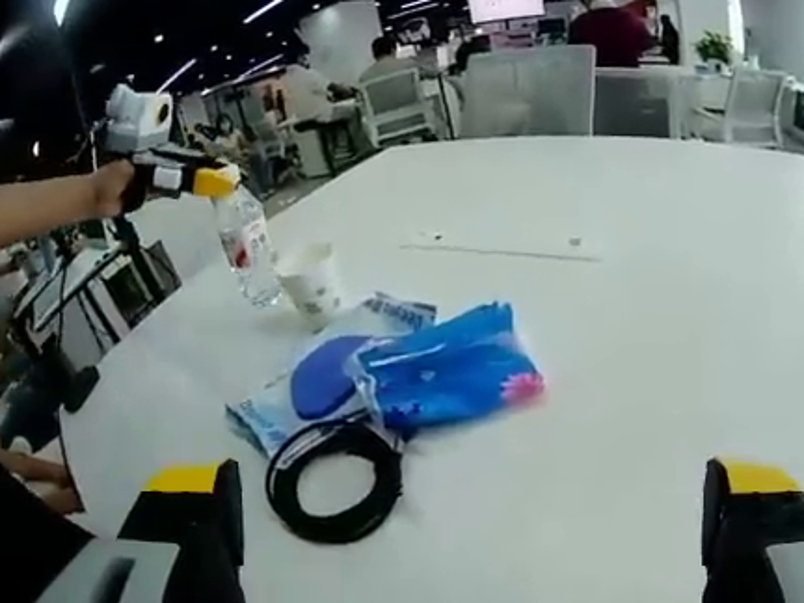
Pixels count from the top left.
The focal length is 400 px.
If the arms must not cross, with one working from the image's left and the other from its right, which object goes to the right arm, the blue packet at pixel (464, 367) or the paper cup? -> The blue packet.
To push the paper cup away from the blue packet at pixel (464, 367), should I put my hand on the right or left side of the paper cup, as seen from the camera? -> Right.
